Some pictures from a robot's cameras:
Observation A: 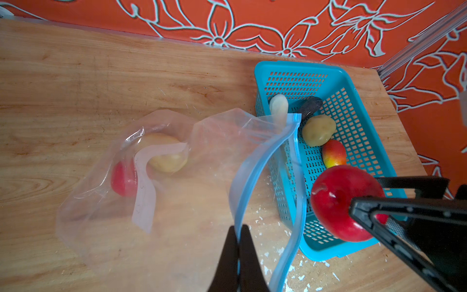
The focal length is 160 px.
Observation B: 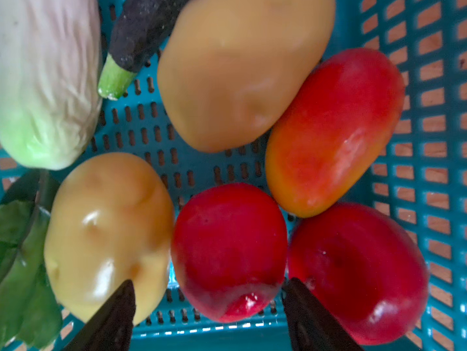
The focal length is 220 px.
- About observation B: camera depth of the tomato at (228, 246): 3.7 inches.
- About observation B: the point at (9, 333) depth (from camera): 3.9 inches.
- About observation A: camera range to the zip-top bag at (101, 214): 10.9 inches.
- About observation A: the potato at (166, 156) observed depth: 11.9 inches.
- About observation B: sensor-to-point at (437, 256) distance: 4.4 inches.
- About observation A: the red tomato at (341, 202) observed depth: 5.4 inches.
